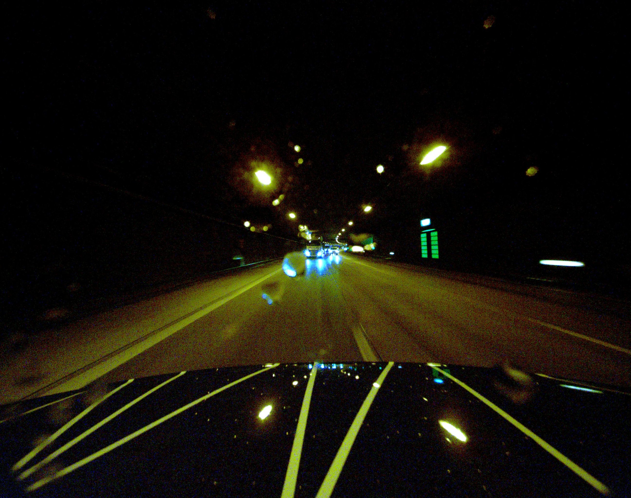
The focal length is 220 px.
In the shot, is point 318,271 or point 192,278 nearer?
point 192,278

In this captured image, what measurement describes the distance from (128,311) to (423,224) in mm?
20190

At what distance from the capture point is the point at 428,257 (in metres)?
19.0

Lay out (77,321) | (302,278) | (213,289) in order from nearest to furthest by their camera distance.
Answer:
(77,321)
(213,289)
(302,278)

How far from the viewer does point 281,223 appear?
2694 cm

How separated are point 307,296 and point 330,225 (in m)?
26.9

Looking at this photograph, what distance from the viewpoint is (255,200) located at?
14.0 metres

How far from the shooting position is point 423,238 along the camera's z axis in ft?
64.0

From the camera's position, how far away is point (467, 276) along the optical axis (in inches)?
454

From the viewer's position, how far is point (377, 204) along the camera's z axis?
18296mm

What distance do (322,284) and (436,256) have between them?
11.9m

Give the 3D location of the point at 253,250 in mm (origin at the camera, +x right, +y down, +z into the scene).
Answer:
(-6611, -132, 23106)

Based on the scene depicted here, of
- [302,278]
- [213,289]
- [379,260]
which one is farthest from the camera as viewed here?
[379,260]

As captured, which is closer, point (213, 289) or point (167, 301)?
point (167, 301)

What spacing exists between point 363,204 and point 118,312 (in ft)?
52.4

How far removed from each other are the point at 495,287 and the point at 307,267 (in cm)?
1367

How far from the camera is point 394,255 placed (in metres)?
27.9

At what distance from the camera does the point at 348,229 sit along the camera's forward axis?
45.5 meters

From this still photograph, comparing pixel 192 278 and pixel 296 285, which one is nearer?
pixel 296 285

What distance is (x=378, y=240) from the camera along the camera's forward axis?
3499 cm

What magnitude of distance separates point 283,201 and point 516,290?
41.7 ft

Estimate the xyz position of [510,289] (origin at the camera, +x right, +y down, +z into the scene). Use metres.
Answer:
(6.91, 1.37, 7.92)

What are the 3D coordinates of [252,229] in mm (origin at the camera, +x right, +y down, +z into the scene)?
(-6702, -2334, 23205)
